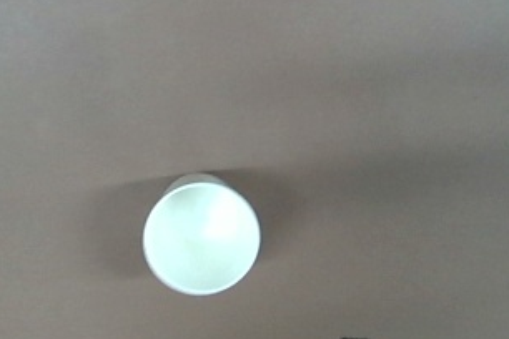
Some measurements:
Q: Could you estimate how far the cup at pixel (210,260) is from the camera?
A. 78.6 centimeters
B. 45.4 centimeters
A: B. 45.4 centimeters
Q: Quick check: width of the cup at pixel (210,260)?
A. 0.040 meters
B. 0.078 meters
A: B. 0.078 meters
